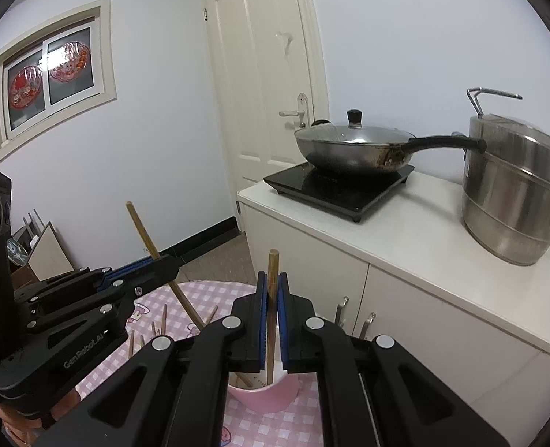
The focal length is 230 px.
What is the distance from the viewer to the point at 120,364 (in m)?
0.251

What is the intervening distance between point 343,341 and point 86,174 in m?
1.603

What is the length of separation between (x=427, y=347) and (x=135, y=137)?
167.0cm

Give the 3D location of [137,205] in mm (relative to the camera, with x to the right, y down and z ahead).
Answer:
(-943, -121, 1352)

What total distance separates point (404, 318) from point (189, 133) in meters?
1.580

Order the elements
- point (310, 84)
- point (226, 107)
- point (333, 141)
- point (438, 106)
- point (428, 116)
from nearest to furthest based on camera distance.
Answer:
point (333, 141) → point (438, 106) → point (428, 116) → point (310, 84) → point (226, 107)

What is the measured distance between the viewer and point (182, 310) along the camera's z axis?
35.9 cm

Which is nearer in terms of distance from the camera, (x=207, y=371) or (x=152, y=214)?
(x=207, y=371)

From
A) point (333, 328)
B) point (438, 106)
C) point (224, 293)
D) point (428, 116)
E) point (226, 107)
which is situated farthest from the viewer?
point (226, 107)

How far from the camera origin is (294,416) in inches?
7.66

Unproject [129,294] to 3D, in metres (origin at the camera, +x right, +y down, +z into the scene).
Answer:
(-0.080, 0.040, 0.102)

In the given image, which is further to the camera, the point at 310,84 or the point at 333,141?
the point at 310,84

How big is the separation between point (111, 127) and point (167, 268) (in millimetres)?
1470

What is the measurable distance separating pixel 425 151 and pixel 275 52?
30.81 inches

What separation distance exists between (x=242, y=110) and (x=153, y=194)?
2.714 ft

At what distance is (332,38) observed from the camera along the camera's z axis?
2.029ft

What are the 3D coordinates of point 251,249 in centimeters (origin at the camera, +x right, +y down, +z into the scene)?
(-6.9, 7.8, 67.9)

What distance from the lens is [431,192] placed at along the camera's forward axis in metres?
0.498

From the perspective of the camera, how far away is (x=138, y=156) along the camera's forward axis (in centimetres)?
124.7

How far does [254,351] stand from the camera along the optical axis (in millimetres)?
67

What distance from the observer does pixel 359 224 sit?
1.361 feet

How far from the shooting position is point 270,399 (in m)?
0.166

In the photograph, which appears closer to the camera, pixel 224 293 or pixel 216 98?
pixel 224 293
